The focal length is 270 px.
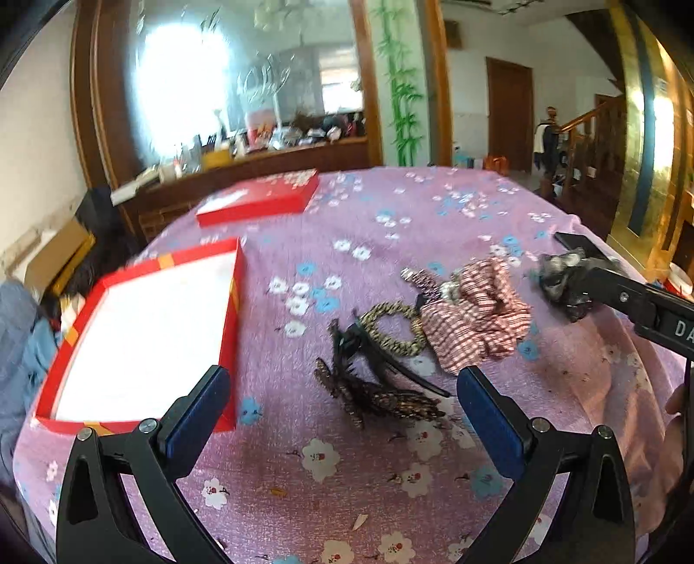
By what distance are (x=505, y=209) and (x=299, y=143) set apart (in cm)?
67.8

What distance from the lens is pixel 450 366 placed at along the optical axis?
0.162 metres

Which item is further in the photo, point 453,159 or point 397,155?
point 397,155

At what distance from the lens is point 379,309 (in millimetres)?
234

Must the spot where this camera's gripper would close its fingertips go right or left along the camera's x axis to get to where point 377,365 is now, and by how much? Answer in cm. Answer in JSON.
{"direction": "right", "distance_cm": 2.3}

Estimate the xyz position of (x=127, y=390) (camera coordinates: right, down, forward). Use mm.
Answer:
(-203, 93, 174)

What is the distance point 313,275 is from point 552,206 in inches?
21.24

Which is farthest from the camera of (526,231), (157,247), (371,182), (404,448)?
(371,182)

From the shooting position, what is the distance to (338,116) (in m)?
0.829

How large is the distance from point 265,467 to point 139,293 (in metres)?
0.314

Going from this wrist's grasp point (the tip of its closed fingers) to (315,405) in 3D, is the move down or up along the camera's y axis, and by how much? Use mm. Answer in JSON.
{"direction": "down", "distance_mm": 44}

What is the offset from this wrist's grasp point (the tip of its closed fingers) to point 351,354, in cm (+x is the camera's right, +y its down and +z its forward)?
(0.5, 1.2, 6.1)

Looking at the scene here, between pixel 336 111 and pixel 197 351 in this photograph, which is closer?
pixel 197 351

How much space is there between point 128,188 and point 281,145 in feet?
2.442

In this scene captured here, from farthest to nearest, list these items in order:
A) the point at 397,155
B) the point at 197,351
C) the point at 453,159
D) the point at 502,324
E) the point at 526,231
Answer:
1. the point at 397,155
2. the point at 453,159
3. the point at 526,231
4. the point at 197,351
5. the point at 502,324

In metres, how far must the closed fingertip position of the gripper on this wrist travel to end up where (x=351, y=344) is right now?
0.056

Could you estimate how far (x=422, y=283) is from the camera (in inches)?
10.15

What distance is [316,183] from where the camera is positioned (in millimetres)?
631

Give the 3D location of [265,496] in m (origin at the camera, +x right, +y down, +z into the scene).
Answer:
(-0.047, 0.121, 0.117)

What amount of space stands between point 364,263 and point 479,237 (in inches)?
6.86

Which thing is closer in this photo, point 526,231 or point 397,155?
point 526,231

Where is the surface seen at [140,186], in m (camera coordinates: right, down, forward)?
(-0.891, -0.453, 0.841)

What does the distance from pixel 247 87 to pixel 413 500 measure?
1.250 meters

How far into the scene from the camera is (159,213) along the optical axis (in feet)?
3.087

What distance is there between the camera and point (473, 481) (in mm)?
111

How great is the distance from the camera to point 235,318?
241 millimetres

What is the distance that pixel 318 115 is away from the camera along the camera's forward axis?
849 millimetres
